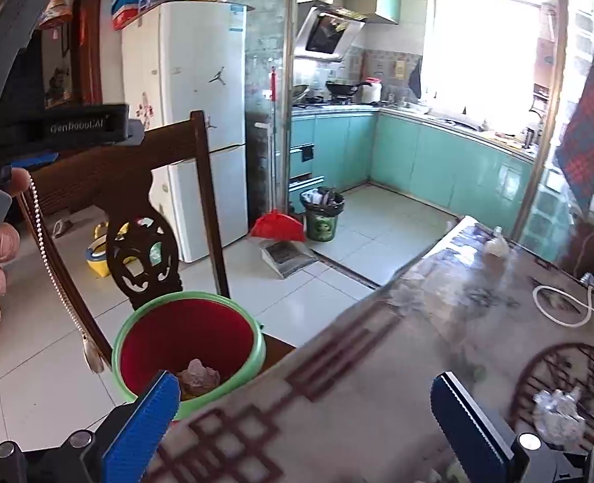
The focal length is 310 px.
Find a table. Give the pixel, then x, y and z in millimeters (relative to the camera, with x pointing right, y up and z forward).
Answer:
[355,480], at (50, -204, 208)

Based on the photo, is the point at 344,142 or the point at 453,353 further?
the point at 344,142

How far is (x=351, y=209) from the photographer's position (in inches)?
98.12

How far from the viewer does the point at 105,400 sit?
3.174ft

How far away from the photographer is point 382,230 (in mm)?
2200

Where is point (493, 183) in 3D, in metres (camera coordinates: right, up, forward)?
(1.599, 0.539, 2.170)

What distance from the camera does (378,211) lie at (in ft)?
8.172

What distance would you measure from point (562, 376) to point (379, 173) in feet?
9.184

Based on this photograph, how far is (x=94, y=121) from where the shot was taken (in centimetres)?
12.1

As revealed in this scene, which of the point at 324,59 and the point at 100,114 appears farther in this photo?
the point at 324,59

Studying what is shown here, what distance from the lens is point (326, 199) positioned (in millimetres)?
1944

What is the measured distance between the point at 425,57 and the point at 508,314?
3.105 metres

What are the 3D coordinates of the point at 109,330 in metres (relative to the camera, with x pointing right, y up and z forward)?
(-0.938, -0.403, 1.296)

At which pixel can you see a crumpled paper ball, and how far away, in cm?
(557,411), 20.6 cm

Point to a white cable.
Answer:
(567, 302)

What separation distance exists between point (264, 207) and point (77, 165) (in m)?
1.527

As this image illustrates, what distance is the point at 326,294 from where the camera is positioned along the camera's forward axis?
1.576 m

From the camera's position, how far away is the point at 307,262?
1.809 meters

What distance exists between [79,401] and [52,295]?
888 millimetres

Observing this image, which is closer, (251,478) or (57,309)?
(251,478)
